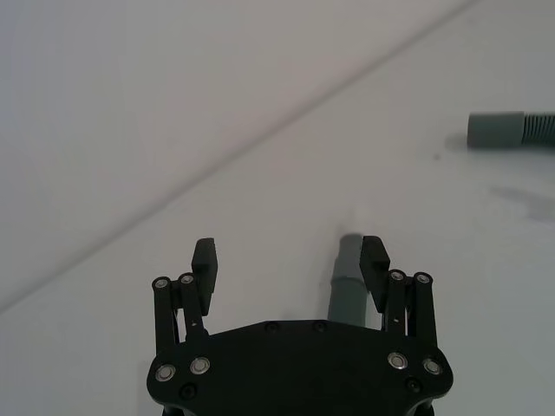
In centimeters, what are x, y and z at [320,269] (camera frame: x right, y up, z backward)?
(3.1, -4.3, -24.4)

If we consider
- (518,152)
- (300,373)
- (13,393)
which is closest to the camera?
(300,373)

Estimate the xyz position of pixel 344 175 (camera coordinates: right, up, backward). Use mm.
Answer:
(61, 31, -308)

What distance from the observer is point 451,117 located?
336 millimetres

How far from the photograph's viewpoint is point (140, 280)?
0.855 feet

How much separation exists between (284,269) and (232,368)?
6.25 inches

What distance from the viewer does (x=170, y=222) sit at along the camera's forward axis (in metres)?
0.299

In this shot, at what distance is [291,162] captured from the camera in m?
0.329

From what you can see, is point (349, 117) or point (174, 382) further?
point (349, 117)

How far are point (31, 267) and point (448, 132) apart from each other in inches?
15.20

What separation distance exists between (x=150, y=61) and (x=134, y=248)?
15.0 cm

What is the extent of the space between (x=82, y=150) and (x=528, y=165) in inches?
14.08

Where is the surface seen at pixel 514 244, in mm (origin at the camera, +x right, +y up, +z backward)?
(166, -25, -235)

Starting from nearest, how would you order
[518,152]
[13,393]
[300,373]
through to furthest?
[300,373] < [13,393] < [518,152]

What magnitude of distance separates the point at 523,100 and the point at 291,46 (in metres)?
0.234

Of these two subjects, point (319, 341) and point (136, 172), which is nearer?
point (319, 341)

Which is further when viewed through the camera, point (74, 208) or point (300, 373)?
point (74, 208)

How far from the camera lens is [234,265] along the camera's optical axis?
26.0cm

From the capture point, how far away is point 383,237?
25.8cm

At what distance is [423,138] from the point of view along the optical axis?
12.73 inches

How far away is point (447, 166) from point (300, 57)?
0.185 metres

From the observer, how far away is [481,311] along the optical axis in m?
0.209

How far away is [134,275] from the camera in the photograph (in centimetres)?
26.5
